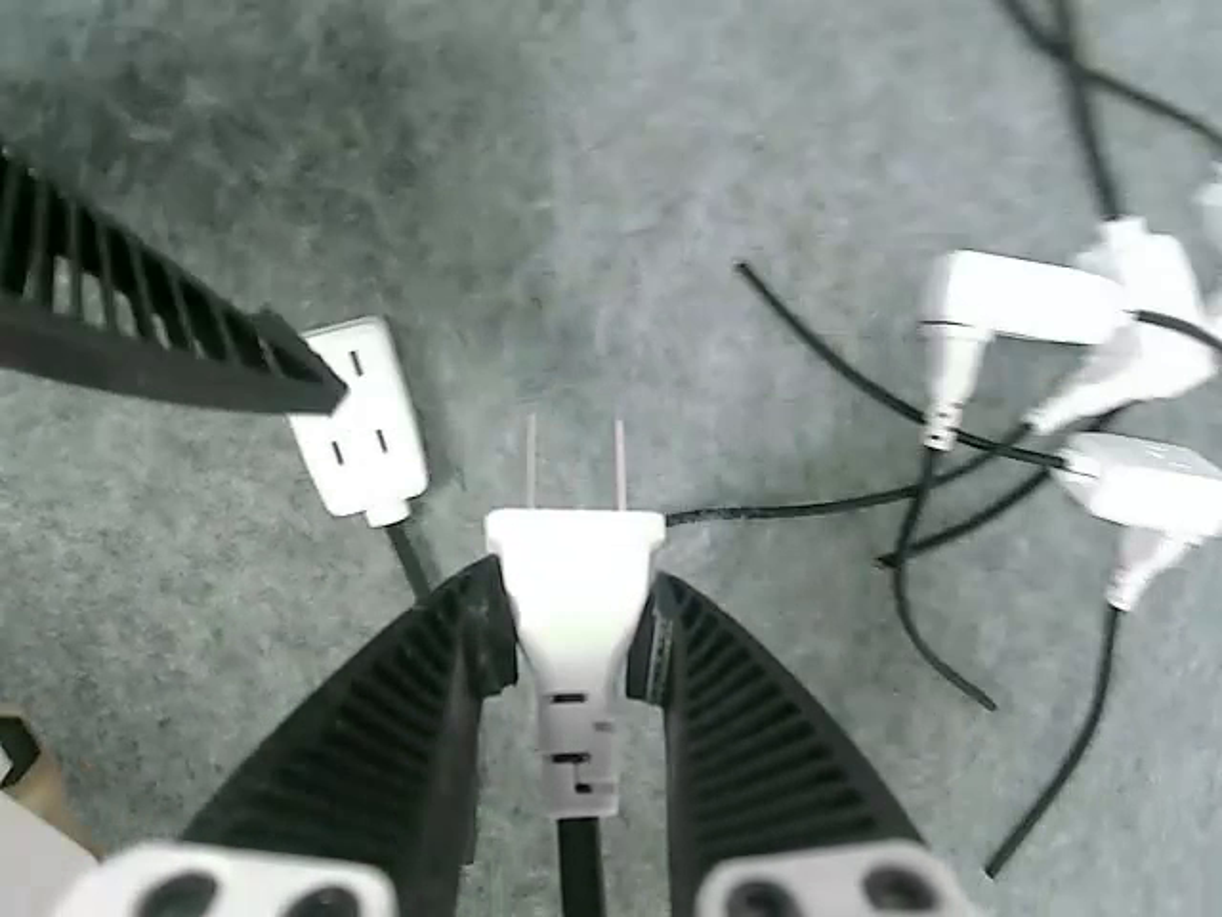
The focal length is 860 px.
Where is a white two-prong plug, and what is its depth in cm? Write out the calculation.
Pixel: (575, 545)
Opposite edges: (575, 509), (575, 818)
Size in pixels = 818 - 509 = 309 px
True size ≈ 4.4 cm
Distance = focal length * true size / size in pixels = 860 * 4.4 / 309 = 12.2 cm
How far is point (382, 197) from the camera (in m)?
0.23
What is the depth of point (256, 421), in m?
0.24
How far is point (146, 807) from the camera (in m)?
0.26
